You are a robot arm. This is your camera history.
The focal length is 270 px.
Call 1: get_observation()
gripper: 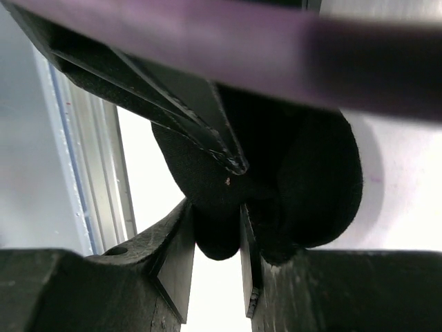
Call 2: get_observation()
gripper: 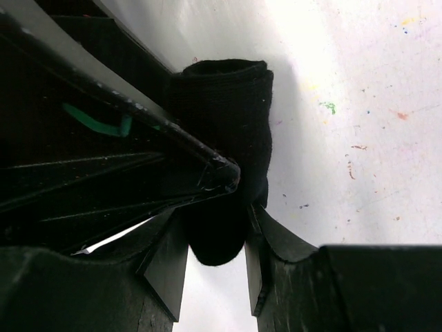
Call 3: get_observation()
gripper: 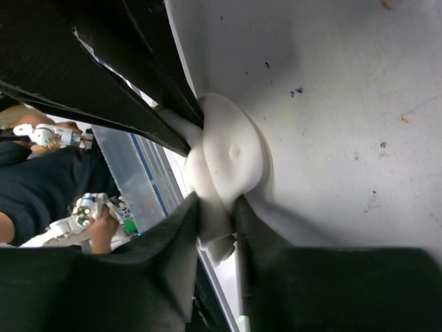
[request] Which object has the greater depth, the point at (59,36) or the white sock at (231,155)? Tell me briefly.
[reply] The white sock at (231,155) is further away.
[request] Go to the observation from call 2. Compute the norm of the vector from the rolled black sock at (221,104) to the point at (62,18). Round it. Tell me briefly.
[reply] They're about 7 cm apart.
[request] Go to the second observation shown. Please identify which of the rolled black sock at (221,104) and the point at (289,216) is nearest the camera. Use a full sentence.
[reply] It looks like the rolled black sock at (221,104) is nearer.
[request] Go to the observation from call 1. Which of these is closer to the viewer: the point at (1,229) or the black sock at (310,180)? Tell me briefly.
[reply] The black sock at (310,180) is nearer the lens.
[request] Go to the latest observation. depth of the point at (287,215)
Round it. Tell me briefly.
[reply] 13 cm.
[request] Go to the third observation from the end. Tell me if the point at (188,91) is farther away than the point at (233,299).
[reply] No
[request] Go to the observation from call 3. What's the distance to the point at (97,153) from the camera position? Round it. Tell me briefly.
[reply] Roughly 119 cm from the viewpoint.
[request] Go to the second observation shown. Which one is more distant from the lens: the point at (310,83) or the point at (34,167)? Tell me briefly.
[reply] The point at (310,83).
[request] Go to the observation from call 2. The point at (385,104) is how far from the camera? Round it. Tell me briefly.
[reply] The point at (385,104) sits about 15 cm away.
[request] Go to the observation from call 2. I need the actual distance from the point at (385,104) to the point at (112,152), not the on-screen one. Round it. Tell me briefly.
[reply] Best guess: 14 cm.
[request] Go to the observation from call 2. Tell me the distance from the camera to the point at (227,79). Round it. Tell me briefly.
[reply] I'd estimate 10 cm.
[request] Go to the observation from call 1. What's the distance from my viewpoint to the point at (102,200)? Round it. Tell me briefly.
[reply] Close to 27 cm.
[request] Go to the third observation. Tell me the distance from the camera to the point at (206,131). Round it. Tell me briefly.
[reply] 14 cm or so.
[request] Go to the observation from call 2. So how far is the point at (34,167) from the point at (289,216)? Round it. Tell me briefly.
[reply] approx 16 cm
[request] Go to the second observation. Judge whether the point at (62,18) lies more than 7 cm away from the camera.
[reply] Yes
